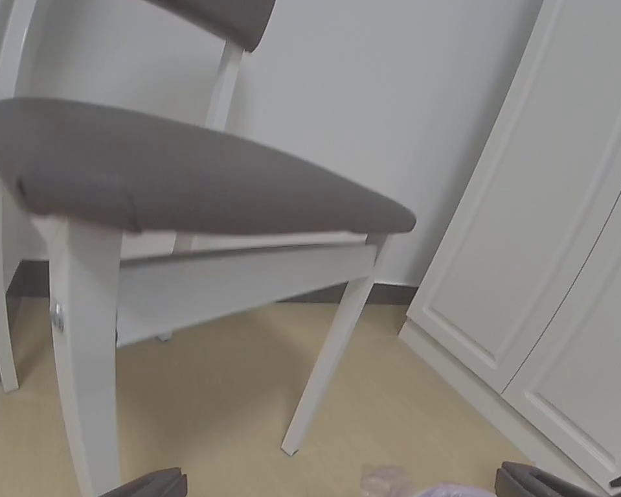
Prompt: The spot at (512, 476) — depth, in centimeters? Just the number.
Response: 6.8

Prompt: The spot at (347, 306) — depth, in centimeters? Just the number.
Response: 43.1

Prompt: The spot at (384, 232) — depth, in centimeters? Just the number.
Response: 31.7

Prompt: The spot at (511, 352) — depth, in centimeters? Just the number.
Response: 74.0

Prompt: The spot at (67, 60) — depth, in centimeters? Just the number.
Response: 52.8

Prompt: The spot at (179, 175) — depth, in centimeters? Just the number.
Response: 13.0

